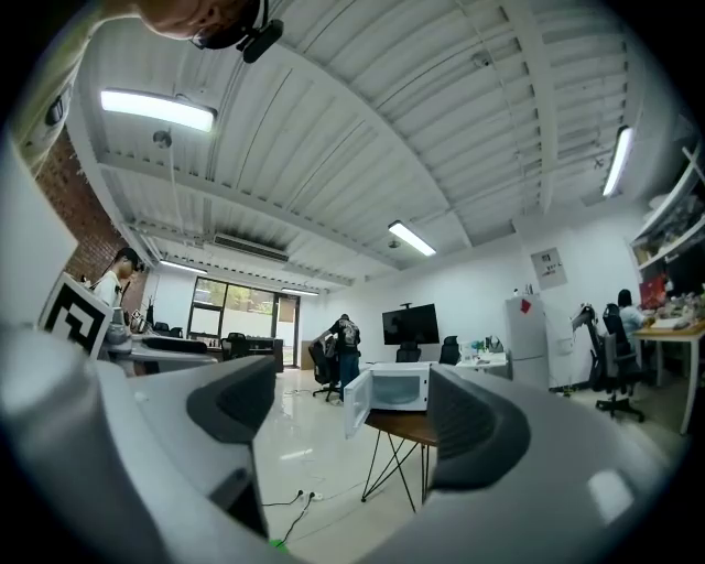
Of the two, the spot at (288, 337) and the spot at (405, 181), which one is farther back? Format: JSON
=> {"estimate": "spot at (288, 337)"}
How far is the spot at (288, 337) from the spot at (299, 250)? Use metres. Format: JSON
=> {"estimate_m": 2.8}
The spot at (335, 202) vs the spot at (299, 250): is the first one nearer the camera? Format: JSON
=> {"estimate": true}
